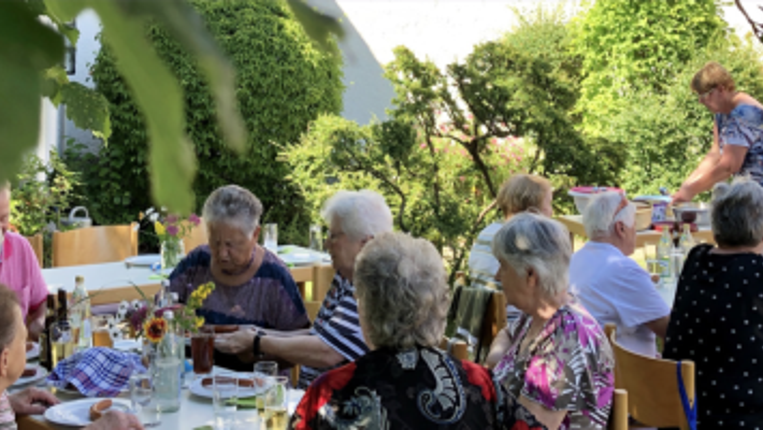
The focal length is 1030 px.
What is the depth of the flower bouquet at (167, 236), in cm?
511.1
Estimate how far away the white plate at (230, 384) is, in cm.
314.1
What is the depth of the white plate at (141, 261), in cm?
554.3
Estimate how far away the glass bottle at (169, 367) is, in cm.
302.3
